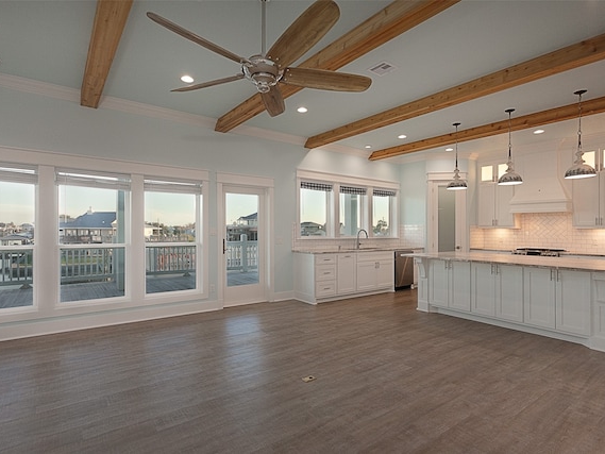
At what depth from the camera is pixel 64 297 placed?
4351 millimetres

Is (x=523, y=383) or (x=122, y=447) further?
(x=523, y=383)

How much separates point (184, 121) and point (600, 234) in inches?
296

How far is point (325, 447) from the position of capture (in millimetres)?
2067

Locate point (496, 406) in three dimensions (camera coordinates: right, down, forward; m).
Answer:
(1.41, 1.32, 2.56)

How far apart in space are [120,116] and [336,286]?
438cm

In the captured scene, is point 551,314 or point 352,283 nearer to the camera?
point 551,314

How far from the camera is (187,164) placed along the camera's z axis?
5.18 metres

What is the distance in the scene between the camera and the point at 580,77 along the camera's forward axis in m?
3.90

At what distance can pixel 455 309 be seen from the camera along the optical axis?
5082mm

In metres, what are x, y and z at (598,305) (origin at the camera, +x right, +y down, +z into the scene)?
(3.15, 0.84, 3.76)

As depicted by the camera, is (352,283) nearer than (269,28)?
No

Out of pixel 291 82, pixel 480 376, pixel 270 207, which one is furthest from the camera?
pixel 270 207

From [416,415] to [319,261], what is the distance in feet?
12.2

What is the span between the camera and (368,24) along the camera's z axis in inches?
110

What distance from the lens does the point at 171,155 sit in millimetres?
5038

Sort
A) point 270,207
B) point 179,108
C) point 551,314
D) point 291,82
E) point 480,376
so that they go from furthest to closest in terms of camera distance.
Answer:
point 270,207 > point 179,108 > point 551,314 > point 480,376 > point 291,82

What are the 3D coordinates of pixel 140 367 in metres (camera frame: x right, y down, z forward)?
(-1.53, 1.33, 3.18)

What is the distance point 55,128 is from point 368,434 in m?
4.74

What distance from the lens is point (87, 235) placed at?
14.9 feet

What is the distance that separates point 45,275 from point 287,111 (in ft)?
12.6

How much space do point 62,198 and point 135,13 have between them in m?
2.74

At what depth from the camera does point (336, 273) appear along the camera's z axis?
6278 mm
